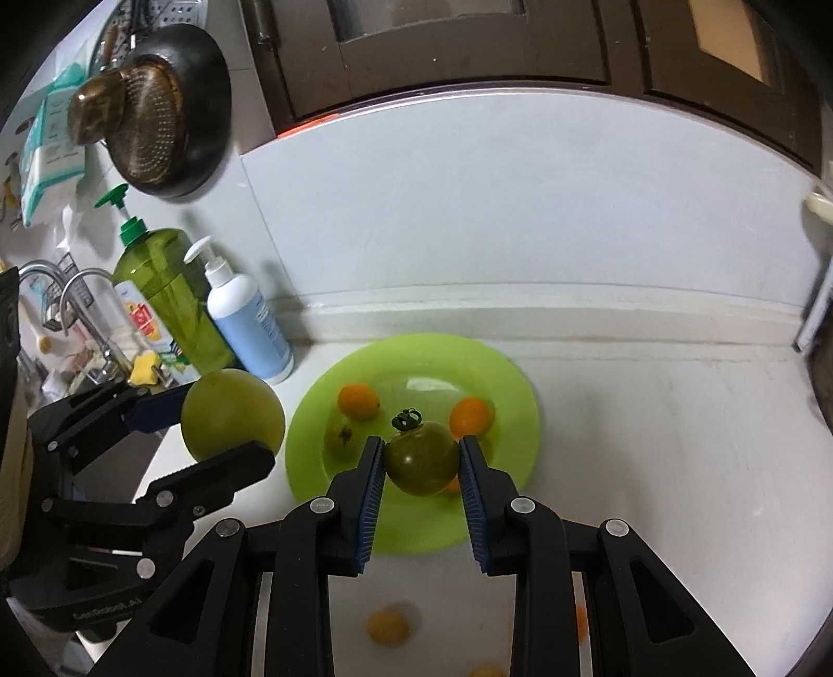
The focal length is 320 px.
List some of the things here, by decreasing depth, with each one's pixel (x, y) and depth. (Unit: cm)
- green plate: [429, 374]; 31.8 cm
- blue white pump bottle: [236, 304]; 28.0 cm
- small orange fruit: [357, 401]; 27.9 cm
- small yellow fruit: [341, 440]; 25.5 cm
- green dish soap bottle: [164, 296]; 25.1 cm
- small yellow fruit: [486, 444]; 24.9 cm
- small orange fruit: [471, 415]; 24.7 cm
- small yellow fruit: [388, 627]; 14.9 cm

